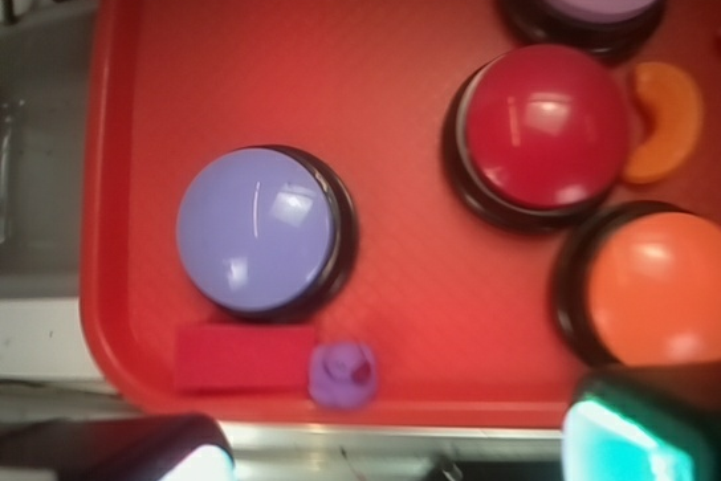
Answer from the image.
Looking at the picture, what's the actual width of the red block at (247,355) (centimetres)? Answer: 3.0 centimetres
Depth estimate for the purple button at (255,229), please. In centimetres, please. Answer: 18.2 centimetres
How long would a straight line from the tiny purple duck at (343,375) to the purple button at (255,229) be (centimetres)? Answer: 7.2 centimetres
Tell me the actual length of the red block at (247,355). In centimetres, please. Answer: 6.0 centimetres
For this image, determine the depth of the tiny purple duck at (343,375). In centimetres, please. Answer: 18.7 centimetres
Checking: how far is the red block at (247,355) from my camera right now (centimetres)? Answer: 19.4 centimetres
